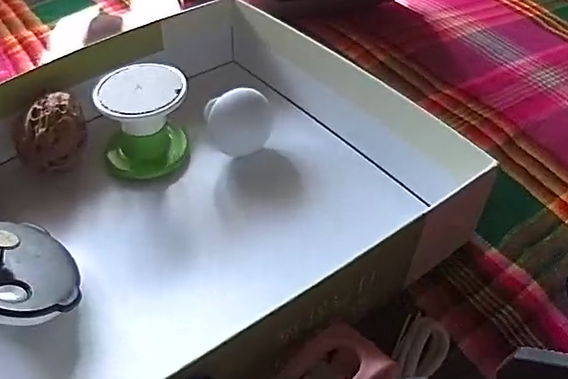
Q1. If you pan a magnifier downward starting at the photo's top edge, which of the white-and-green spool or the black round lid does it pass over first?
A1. the white-and-green spool

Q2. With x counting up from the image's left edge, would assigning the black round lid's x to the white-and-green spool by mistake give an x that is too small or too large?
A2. too small

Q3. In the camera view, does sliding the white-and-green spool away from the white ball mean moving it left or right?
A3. left

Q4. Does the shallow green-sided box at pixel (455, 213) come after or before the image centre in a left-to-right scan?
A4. after

